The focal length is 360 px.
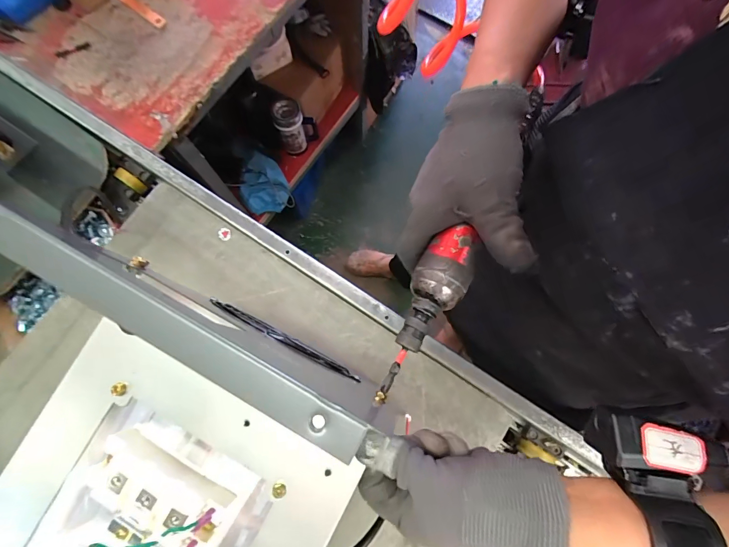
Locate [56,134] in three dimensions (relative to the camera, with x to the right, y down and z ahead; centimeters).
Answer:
(-47.0, -21.3, 55.4)

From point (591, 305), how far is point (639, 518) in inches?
5.62

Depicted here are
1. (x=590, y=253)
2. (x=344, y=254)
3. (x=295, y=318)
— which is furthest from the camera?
(x=344, y=254)

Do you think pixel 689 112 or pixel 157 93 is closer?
pixel 689 112

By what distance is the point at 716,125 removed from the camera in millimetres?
157

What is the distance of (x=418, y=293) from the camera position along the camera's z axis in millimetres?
267

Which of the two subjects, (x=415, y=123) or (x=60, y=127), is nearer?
(x=60, y=127)

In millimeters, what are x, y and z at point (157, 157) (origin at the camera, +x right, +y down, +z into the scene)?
(-320, -179, 561)

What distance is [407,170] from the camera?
1473 millimetres

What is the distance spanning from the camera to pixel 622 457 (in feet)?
0.713

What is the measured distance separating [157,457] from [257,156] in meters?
0.972

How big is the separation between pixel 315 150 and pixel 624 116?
1.065 m

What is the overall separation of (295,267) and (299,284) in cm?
2.5

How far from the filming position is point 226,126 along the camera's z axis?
3.207 ft

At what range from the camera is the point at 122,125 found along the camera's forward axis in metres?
0.582

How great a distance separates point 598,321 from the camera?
29.2cm

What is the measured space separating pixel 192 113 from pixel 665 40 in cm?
62.2

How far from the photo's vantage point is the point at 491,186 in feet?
0.779

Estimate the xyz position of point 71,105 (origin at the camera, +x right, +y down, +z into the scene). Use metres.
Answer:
(-0.464, -0.267, 0.574)

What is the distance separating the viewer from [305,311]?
19.74 inches

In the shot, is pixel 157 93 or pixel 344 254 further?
pixel 344 254

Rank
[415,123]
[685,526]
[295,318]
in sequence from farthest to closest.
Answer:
[415,123], [295,318], [685,526]

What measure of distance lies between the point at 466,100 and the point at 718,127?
0.132 meters
